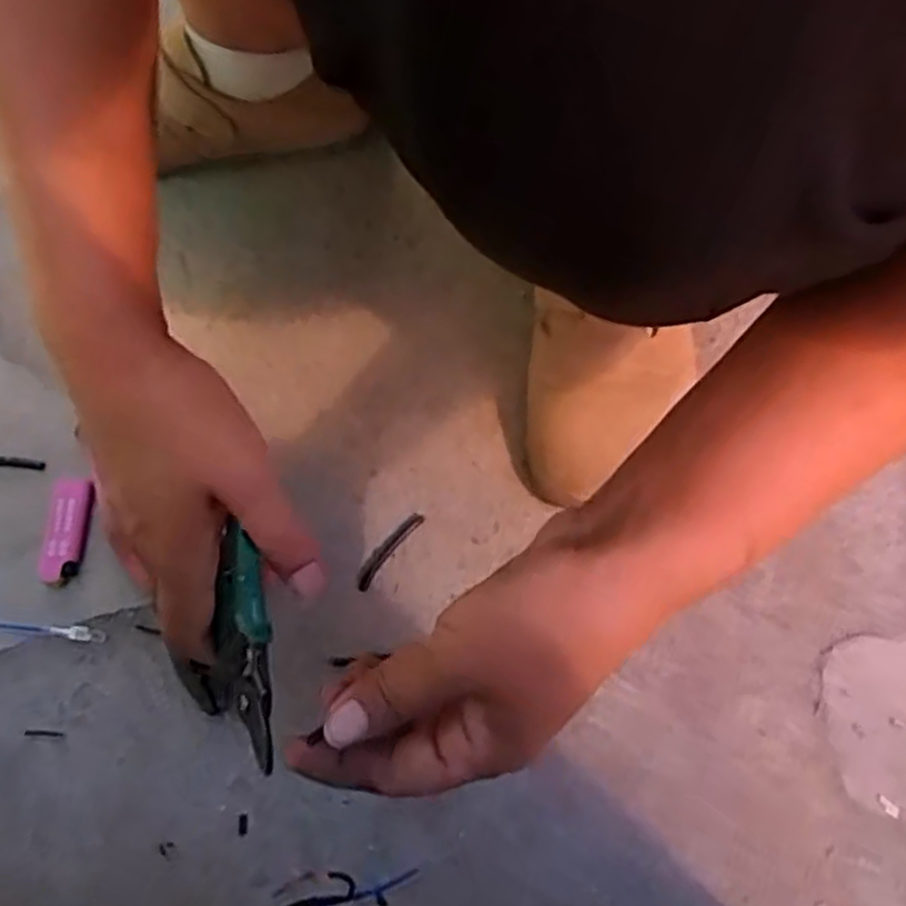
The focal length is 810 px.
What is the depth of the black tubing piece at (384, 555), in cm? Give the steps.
Edge pixels: (419, 513), (357, 589)
Actual size ≈ 5.9 cm
Apparent size = √((419 - 357)² + (589 - 513)²) = 98 px
Depth = focal length · actual size / apparent size = 810 · 5.9 / 98 = 48.8 cm
